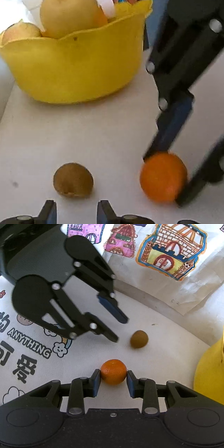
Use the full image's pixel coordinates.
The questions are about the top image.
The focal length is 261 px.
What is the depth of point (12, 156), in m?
0.252
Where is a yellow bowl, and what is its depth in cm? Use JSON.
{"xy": [77, 65], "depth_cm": 25.2}
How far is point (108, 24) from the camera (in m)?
0.223
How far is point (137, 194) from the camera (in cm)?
18.4
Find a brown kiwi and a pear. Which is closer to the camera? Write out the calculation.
Brown kiwi: at (73, 180), depth ≈ 17.8 cm
Pear: at (69, 11), depth ≈ 20.4 cm
Compare the depths: 17.8 < 20.4
Closer: brown kiwi
